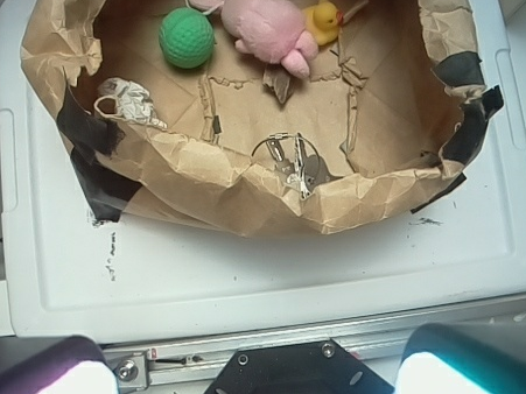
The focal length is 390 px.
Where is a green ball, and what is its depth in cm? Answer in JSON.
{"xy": [187, 36], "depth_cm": 26.6}
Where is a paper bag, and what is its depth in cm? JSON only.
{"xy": [394, 106], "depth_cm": 28.8}
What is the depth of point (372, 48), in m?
0.29
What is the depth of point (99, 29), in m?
0.30
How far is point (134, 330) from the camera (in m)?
0.29
